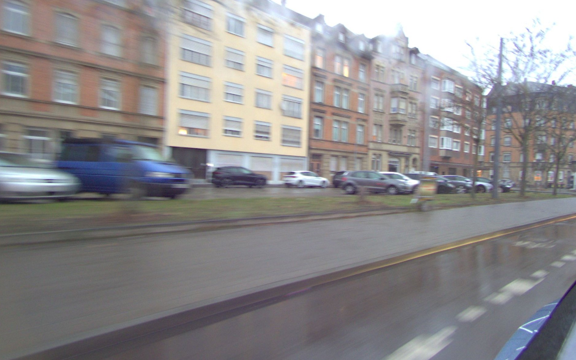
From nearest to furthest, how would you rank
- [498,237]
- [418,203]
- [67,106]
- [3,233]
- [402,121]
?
[3,233], [498,237], [418,203], [67,106], [402,121]

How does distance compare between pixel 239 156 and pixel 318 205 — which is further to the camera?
pixel 239 156

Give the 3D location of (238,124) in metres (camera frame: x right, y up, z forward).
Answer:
(-4.20, 4.53, 25.61)

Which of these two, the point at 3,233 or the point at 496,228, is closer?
the point at 3,233

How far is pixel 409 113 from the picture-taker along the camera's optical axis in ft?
130

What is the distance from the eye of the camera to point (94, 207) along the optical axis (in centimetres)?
726

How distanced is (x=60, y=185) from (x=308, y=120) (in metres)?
24.5

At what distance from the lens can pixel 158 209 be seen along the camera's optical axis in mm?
7535

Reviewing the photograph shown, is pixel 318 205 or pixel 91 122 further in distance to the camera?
pixel 91 122

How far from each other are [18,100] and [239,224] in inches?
721

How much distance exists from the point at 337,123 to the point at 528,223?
24.6m

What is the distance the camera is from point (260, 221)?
7.28m

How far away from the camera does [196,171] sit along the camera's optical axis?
2620 centimetres

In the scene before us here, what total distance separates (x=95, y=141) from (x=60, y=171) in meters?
1.67

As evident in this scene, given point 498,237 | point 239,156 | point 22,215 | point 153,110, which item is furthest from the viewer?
point 239,156

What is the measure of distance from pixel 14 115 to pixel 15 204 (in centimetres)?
1294

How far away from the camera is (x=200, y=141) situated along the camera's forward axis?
23.6 m

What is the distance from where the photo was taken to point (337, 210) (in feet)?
29.2

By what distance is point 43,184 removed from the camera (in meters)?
7.52

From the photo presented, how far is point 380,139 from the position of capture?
3739 cm

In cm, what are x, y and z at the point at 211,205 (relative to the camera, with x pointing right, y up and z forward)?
(-219, -69, 866)

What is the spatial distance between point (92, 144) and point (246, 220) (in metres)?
6.38

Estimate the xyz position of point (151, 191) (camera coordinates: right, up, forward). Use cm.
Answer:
(-406, -32, 896)
